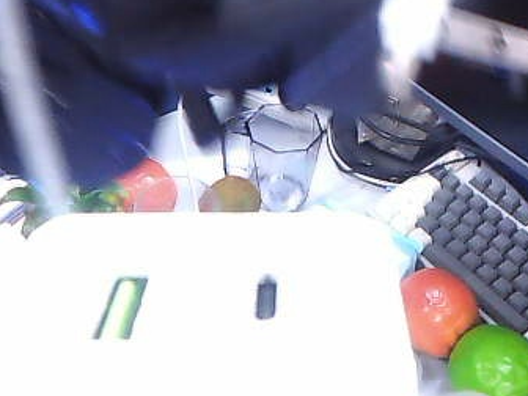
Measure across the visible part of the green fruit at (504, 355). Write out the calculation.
Real size ~ 5.6 cm
Endpoints: (487, 393), (515, 333)
Size in pixels = sqrt((515 - 487)**2 + (393 - 333)**2) = 66 px
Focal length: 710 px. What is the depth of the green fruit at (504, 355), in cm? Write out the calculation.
Distance = focal length * real size / size in pixels = 710 * 5.6 / 66 = 60.2 cm
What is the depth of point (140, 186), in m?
0.705
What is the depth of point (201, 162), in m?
0.844
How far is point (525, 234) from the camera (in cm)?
72.1
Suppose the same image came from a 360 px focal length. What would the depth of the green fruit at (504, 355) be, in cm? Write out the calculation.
Distance = focal length * real size / size in pixels = 360 * 5.6 / 66 = 30.5 cm
